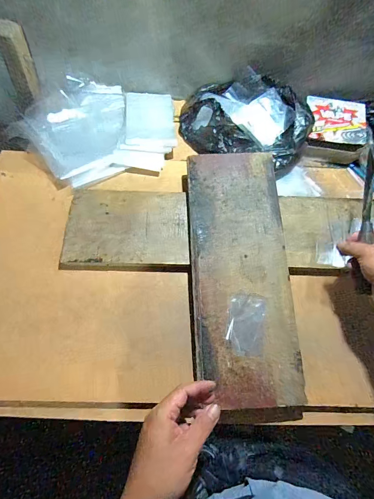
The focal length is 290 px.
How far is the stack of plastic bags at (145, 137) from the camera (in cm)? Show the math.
Opposite edges: (145, 93), (146, 170)
Real size ≈ 18.6 cm
Apparent size = sqrt((146 - 145)^2 + (170 - 93)^2) = 77 px
Depth = focal length * real size / apparent size = 290 * 18.6 / 77 = 70.1 cm
